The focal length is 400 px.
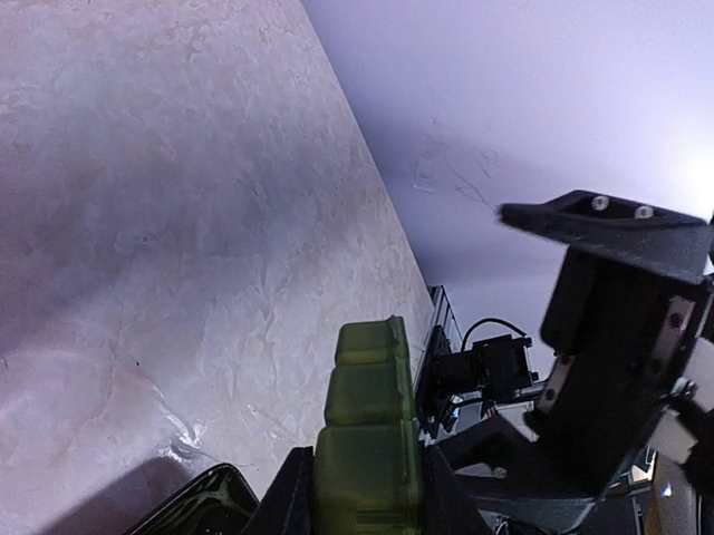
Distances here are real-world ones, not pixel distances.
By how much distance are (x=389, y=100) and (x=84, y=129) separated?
0.526m

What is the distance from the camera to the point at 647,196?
55.3 cm

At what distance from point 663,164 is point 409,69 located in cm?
46.6

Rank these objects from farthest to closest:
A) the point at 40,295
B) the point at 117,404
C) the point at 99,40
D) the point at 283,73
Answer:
the point at 283,73, the point at 99,40, the point at 117,404, the point at 40,295

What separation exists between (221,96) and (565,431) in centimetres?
33.6

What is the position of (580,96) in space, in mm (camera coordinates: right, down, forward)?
(355, -275, 521)

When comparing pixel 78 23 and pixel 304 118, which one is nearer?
pixel 78 23

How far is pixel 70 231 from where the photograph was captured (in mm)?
163

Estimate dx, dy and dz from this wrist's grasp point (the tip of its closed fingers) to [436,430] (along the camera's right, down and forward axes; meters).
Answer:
(0.108, 0.177, 0.420)

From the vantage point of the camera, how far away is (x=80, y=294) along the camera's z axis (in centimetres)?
16.1

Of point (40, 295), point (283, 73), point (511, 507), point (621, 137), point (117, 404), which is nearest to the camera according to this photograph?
point (511, 507)

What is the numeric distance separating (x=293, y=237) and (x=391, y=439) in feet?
0.923

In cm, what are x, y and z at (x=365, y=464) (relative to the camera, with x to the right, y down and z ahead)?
(0.1, 4.2, 7.7)

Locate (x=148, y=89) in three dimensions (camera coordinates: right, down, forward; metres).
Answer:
(-0.144, -0.123, 0.226)

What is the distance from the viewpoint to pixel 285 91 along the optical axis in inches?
15.65

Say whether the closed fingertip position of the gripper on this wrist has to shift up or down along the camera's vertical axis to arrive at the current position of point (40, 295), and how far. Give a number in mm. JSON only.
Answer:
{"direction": "up", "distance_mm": 38}

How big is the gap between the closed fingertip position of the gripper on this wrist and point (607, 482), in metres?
0.110

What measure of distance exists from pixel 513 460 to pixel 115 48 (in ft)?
1.077

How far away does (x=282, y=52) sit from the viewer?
1.367 feet

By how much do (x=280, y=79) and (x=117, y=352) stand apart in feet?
1.103

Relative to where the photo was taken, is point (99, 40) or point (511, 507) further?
point (99, 40)

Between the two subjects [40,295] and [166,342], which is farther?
[166,342]

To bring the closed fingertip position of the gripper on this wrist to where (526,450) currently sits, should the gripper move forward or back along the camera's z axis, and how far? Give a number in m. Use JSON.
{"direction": "forward", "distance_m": 0.055}

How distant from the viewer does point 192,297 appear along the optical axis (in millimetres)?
229

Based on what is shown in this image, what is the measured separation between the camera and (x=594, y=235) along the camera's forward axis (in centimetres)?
11.1

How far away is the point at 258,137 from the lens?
1.094ft

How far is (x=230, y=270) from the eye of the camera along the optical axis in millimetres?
265
